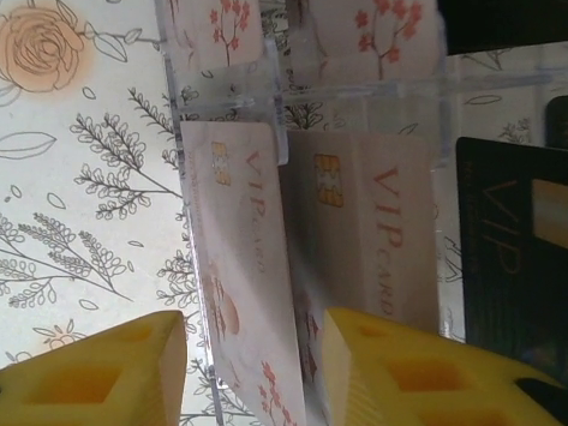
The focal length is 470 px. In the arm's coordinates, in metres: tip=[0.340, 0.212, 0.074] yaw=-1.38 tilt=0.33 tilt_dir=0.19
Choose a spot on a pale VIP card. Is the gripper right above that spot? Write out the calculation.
Pale VIP card: at (245, 250)
Spot straight below the gripper: (253, 286)
Gap right in the image ≈ -0.002 m
Gap up in the image ≈ 0.007 m
Image right, in the arm's axes = (cos(yaw), sin(yaw)) = (cos(-1.38), sin(-1.38)) = (0.190, -0.982)
Image up, in the arm's axes = (-sin(yaw), cos(yaw)) = (0.982, 0.190)
Move = gap right × image right + gap up × image up = -0.002 × (0.190, -0.982) + 0.007 × (0.982, 0.190) = (0.006, 0.003) m
Target = tip + move = (0.340, 0.212) + (0.006, 0.003) = (0.346, 0.215) m
Length of the move = √(0.006² + 0.003²) = 0.007 m
Lined up (within 0.02 m)? 0.007 < 0.02, so yes
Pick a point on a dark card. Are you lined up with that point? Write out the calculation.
Dark card: at (533, 261)
Spot straight below the gripper: (253, 286)
Gap right in the image ≈ 0.050 m
Gap up in the image ≈ 0.017 m
Image right, in the arm's axes = (cos(yaw), sin(yaw)) = (cos(-1.38), sin(-1.38)) = (0.190, -0.982)
Image up, in the arm's axes = (-sin(yaw), cos(yaw)) = (0.982, 0.190)
Move = gap right × image right + gap up × image up = 0.050 × (0.190, -0.982) + 0.017 × (0.982, 0.190) = (0.026, -0.046) m
Target = tip + move = (0.340, 0.212) + (0.026, -0.046) = (0.366, 0.166) m
Length of the move = √(0.026² + (-0.046)²) = 0.053 m
Lined up (within 0.02 m)? 0.053 ≥ 0.02, so no
